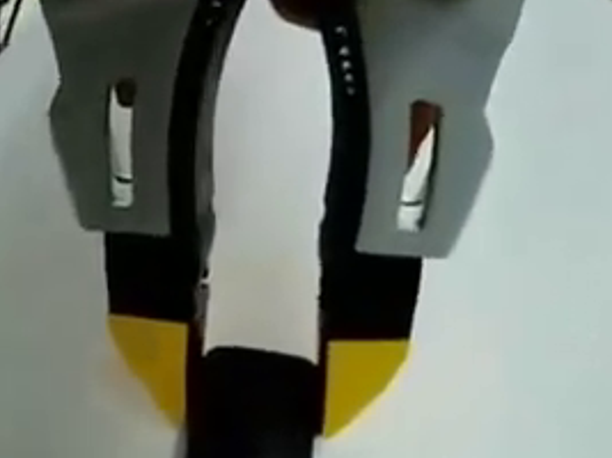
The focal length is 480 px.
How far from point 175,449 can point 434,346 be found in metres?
0.101

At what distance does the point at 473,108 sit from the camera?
0.091 m

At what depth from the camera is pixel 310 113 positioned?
243 millimetres

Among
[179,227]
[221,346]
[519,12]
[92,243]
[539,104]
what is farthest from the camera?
[539,104]

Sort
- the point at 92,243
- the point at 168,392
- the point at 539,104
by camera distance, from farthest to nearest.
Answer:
the point at 539,104
the point at 92,243
the point at 168,392

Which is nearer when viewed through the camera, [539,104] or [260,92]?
[260,92]

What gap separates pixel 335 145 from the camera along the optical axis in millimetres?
99

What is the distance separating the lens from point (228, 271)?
18.0cm

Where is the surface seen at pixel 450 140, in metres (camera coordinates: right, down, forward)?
(0.029, -0.019, 0.094)

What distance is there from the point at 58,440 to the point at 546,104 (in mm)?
339

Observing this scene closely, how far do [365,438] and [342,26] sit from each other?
0.413ft

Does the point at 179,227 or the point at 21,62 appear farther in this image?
the point at 21,62

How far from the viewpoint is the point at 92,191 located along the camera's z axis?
0.324 feet

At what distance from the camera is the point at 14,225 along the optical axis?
179 millimetres

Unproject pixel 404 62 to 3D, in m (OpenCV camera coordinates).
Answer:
(0.019, -0.032, 0.087)

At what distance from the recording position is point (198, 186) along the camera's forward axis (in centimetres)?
10.6

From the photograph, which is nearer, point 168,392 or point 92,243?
point 168,392

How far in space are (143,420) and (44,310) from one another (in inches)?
2.28

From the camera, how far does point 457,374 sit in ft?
0.556

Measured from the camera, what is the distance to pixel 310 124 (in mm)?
238

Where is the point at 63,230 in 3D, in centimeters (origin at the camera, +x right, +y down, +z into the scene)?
(-9.8, -0.3, 18.1)

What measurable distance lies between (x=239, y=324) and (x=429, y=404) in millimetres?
74
